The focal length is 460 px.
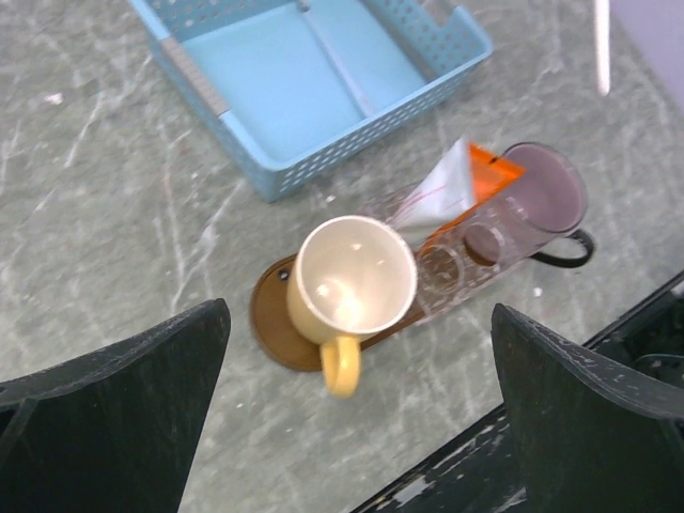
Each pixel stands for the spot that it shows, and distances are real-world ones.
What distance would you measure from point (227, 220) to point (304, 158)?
0.10m

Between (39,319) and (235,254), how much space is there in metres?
0.15

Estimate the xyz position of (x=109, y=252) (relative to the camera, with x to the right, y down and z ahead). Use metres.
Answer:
(-0.191, -0.003, 0.394)

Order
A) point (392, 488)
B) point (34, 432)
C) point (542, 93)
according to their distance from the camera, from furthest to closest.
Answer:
point (542, 93), point (392, 488), point (34, 432)

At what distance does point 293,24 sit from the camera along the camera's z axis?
1.715 feet

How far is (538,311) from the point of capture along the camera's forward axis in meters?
0.48

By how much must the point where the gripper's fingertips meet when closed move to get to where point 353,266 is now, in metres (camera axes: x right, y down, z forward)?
(0.004, -0.010, 0.218)

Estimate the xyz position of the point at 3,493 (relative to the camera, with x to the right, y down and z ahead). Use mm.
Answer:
(-46, 33, 66)

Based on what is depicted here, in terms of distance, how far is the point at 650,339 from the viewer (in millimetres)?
490

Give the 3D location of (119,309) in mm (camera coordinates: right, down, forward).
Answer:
(-177, 42, 381)

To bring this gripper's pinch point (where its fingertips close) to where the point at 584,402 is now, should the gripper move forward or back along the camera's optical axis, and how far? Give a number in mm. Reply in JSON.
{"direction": "back", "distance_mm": 69}

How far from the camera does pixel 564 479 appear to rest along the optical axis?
8.9 centimetres

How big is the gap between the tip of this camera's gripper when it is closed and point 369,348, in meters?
0.28

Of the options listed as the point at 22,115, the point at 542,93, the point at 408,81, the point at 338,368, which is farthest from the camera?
the point at 542,93

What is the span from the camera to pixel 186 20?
45.9 cm

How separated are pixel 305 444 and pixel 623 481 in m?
0.34

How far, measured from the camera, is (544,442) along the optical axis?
100 millimetres

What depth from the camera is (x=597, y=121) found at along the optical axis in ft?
1.99

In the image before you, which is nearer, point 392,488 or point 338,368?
point 338,368

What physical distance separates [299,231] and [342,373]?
18.7 centimetres

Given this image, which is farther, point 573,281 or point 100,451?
point 573,281

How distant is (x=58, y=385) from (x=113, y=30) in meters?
0.48

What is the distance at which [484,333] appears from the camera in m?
0.45

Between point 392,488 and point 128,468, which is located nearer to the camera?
point 128,468

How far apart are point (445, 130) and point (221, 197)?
10.43 inches

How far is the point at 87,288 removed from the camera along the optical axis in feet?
1.25

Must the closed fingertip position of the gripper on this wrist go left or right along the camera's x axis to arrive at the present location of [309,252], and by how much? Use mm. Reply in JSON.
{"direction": "left", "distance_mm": 27}
